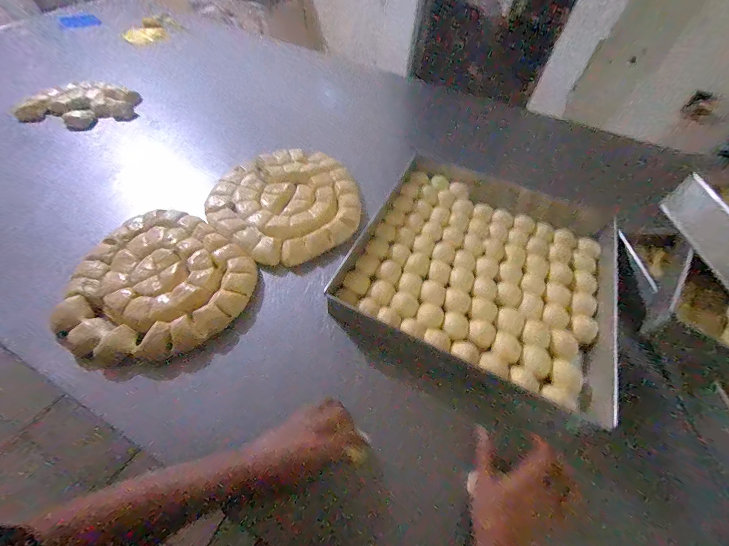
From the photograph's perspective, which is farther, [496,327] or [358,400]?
[496,327]

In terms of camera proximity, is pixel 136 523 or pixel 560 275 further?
pixel 560 275

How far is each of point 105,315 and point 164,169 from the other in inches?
27.00

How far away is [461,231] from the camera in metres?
0.602

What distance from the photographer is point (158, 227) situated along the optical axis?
1.873 ft

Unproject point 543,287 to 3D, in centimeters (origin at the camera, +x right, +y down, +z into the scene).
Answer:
(31.0, 2.6, 53.1)

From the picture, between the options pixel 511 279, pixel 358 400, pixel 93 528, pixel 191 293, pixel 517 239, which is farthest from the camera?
pixel 517 239

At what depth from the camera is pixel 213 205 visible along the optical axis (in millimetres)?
612

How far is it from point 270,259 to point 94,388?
0.297m

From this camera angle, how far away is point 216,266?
518 mm

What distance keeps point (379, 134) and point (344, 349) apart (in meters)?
0.668

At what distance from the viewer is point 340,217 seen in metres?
0.617

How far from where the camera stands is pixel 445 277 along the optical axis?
54.0cm

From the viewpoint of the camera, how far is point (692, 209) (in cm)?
45.5

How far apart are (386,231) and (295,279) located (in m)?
0.190

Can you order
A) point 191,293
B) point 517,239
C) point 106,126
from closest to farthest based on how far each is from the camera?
1. point 191,293
2. point 517,239
3. point 106,126

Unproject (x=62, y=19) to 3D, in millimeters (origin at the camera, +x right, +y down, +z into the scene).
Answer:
(-935, -788, 954)

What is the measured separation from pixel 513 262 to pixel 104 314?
676mm

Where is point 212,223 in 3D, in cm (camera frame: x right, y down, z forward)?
(-28.6, -9.3, 57.8)

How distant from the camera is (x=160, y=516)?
31.0 cm

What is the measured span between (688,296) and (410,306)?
41.8cm

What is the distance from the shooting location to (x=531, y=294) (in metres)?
0.526
